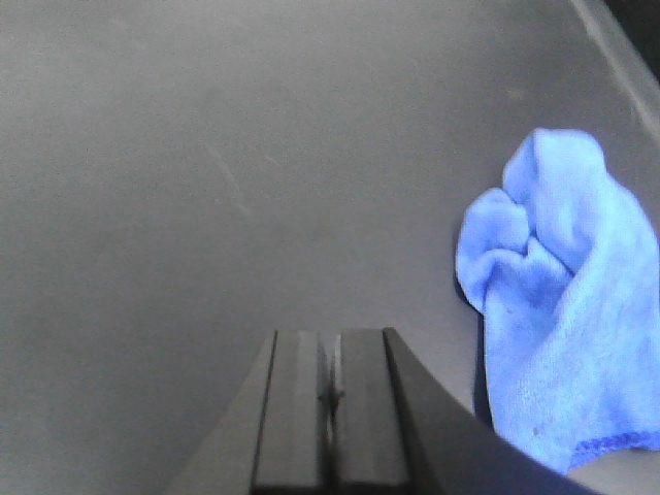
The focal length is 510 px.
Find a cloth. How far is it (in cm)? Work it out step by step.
Location: (558, 250)
Endpoints: (527, 137), (604, 453)
Apparent size = √((604 − 527)² + (453 − 137)²) = 325 px
True size ≈ 15.3 cm
Distance from the camera = focal length × true size ÷ apparent size = 510 × 15.3 ÷ 325 = 24.0 cm
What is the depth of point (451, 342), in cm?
25.6
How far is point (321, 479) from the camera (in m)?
0.070
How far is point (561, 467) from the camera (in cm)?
21.1
